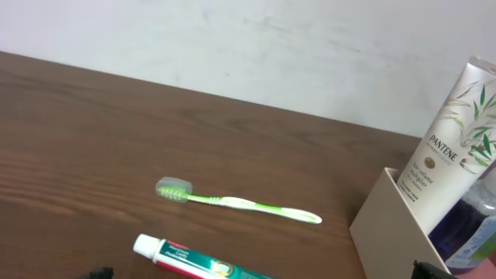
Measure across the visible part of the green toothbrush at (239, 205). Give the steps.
True span ≈ 18.0 cm
Endpoints: (155, 184), (310, 223)
Span in the image = √((310 - 155)² + (223 - 184)²) = 160 px
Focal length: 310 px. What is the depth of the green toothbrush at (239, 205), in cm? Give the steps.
Distance = focal length × true span / span in the image = 310 × 18.0 / 160 = 34.9 cm
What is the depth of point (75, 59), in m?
0.534
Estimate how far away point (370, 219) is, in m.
0.319
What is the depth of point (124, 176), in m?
0.349
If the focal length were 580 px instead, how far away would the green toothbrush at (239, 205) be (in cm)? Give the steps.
Distance = focal length × true span / span in the image = 580 × 18.0 / 160 = 65.2 cm
